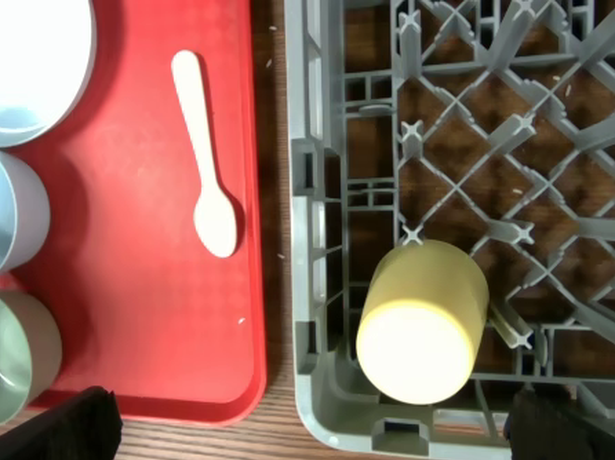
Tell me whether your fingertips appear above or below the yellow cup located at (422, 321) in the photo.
Below.

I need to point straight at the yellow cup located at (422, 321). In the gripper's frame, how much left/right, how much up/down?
Right: 5.3 centimetres / down: 4.9 centimetres.

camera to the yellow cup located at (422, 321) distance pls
21.2 centimetres.

